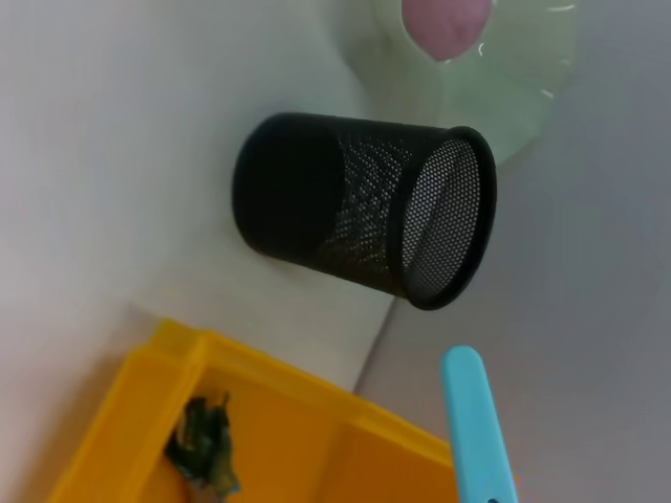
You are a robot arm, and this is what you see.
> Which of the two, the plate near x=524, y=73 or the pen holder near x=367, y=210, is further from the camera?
The plate.
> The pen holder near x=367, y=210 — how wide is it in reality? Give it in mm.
74 millimetres
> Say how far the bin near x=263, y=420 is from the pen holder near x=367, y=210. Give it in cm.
That's roughly 16 centimetres.
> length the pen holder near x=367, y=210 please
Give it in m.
My estimate is 0.13 metres.
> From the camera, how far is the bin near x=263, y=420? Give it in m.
The depth is 0.37 metres.
